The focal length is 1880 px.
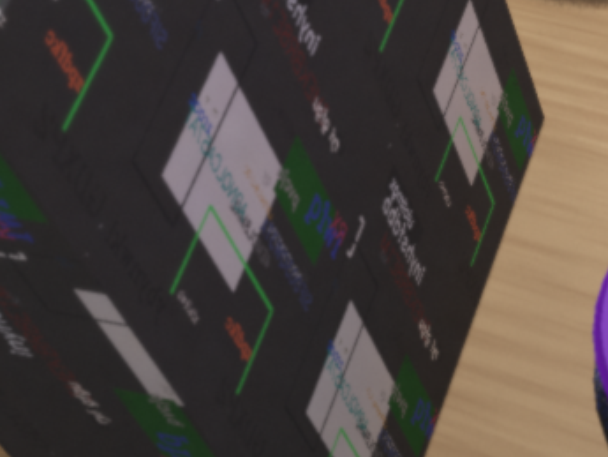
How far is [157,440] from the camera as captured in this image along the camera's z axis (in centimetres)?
37.4

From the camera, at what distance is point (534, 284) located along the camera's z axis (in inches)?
19.20

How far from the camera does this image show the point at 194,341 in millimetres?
354

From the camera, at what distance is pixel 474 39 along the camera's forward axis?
462 millimetres

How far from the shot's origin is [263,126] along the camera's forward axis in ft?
1.204

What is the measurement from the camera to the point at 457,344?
479mm

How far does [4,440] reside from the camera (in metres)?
0.408

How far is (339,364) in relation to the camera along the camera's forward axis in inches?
16.32

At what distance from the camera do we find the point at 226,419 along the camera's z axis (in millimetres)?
370
